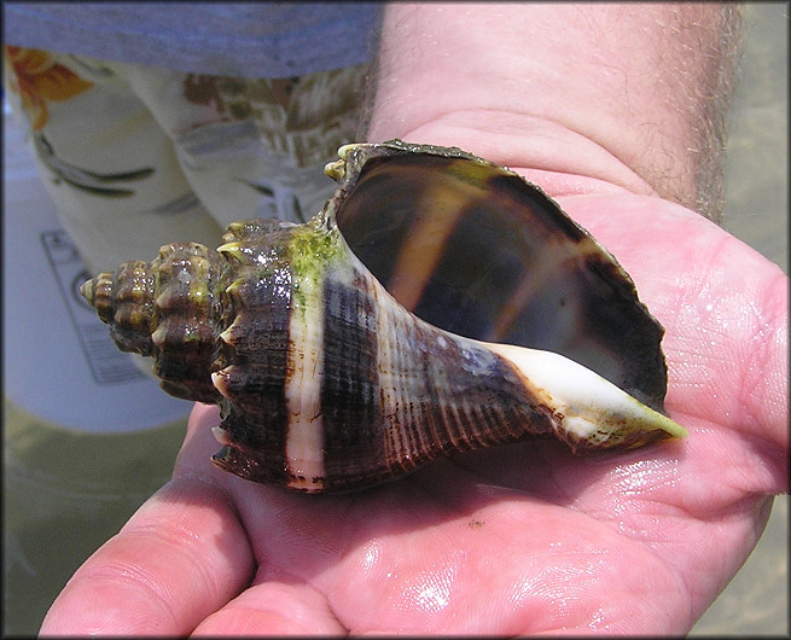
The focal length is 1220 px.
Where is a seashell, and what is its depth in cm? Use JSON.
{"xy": [396, 324], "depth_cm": 22.3}
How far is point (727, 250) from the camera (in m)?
0.231
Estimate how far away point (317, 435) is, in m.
0.216
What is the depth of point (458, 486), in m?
0.229
